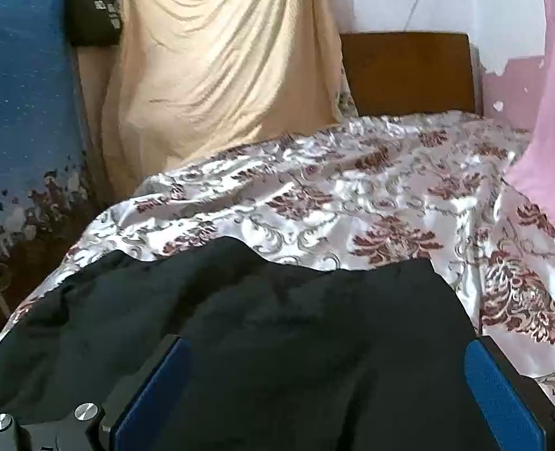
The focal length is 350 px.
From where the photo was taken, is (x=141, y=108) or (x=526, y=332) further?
(x=141, y=108)

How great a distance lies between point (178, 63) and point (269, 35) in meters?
0.456

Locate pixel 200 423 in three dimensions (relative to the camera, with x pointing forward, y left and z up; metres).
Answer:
(0.203, 0.056, -0.132)

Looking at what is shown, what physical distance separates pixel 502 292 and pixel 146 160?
1.456 m

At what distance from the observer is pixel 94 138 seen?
4.915 ft

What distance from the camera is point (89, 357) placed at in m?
0.266

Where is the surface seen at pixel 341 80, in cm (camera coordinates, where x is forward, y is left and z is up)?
(169.5, -32.0, 76.9)

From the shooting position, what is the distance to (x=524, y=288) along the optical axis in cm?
36.1

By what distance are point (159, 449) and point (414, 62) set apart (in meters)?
1.946

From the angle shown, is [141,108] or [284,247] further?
[141,108]

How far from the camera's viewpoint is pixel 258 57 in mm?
1486

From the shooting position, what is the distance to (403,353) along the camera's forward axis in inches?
9.52

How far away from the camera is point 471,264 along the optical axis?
0.461 m

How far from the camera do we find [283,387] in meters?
0.228

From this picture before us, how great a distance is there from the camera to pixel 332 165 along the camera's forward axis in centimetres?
99.2

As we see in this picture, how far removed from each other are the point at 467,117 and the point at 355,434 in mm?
1736

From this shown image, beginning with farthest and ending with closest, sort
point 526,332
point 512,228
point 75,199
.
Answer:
point 75,199 > point 512,228 > point 526,332

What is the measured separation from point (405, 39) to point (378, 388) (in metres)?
1.881

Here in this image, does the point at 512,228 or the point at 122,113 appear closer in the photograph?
the point at 512,228

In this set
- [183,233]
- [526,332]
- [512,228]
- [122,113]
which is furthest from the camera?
[122,113]

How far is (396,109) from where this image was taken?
1724 millimetres

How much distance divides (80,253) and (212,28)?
135.4 cm

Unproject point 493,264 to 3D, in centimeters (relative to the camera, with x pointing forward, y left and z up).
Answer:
(43.8, -31.7, -5.6)
